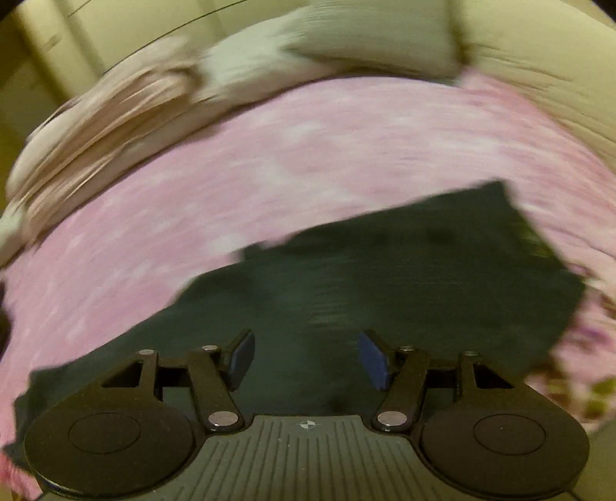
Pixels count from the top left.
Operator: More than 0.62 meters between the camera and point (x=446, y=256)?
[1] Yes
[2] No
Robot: 2
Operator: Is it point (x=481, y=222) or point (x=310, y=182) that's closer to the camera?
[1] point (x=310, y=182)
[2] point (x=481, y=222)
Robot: 2
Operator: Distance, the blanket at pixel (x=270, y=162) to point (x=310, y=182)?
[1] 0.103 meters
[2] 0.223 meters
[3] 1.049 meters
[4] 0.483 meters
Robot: 1
